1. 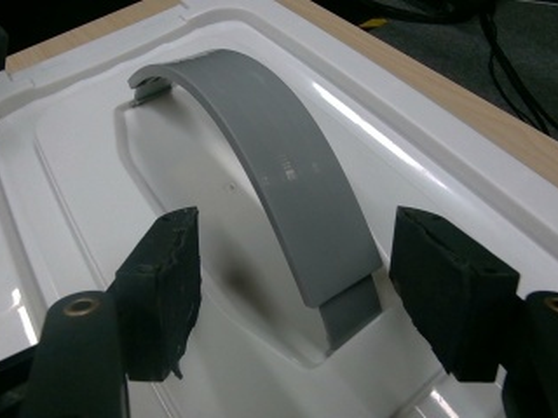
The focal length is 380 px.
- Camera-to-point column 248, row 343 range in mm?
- Depth: 189 mm.
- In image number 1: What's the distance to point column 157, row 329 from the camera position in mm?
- It's roughly 73 mm from the lens.
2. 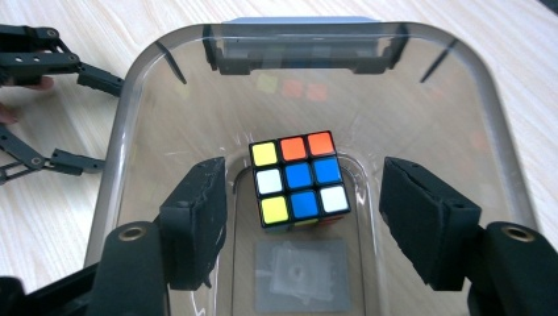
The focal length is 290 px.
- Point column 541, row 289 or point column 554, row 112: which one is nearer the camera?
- Pretty sure it's point column 541, row 289.
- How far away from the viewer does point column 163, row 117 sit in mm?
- 150 mm or so.
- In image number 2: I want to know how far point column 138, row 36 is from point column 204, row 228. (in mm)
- I get 291 mm.
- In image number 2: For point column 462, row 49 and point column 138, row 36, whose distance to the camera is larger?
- I think point column 138, row 36.
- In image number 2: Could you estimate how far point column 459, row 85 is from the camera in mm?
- About 132 mm from the camera.
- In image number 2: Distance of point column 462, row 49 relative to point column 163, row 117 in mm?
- ~148 mm
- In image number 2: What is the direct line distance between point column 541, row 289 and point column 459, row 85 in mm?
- Around 107 mm, point to point.
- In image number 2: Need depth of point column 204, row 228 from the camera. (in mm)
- It's about 75 mm away.
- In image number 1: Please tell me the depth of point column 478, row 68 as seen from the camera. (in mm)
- It's 1338 mm away.
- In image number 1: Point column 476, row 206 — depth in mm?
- 246 mm, roughly.
